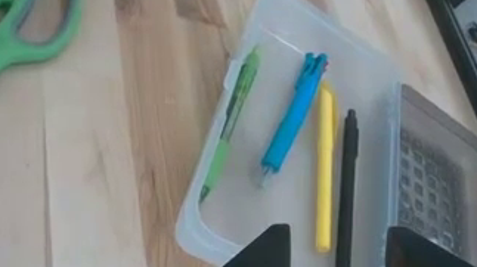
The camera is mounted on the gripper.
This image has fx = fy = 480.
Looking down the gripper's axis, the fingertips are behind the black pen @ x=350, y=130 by 25.7 centimetres.
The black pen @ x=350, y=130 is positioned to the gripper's right.
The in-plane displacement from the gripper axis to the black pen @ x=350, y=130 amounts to 3.1 centimetres to the right and 5.2 centimetres down.
